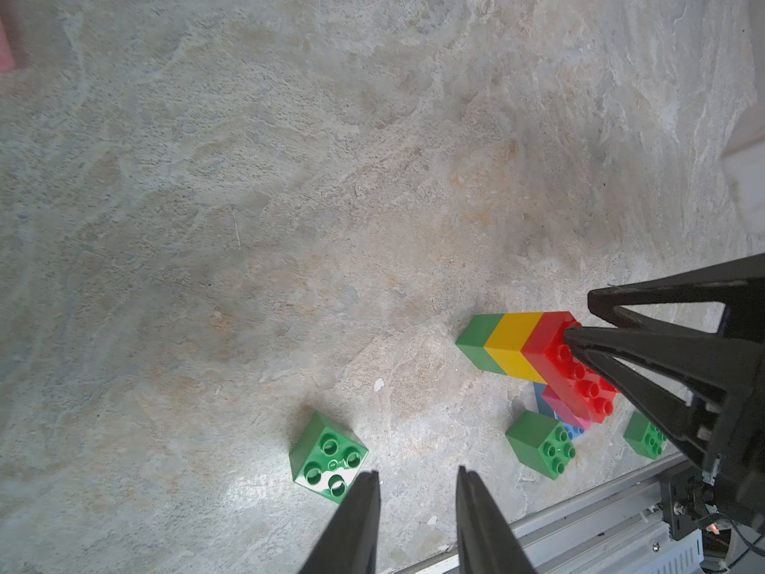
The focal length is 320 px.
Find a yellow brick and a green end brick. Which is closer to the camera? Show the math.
Yellow brick: at (510, 336), depth ≈ 21.7 cm
Green end brick: at (539, 437), depth ≈ 25.1 cm
Compare the depths: 21.7 < 25.1
Answer: yellow brick
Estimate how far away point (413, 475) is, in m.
0.238
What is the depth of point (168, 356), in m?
0.180
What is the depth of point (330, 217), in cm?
22.3
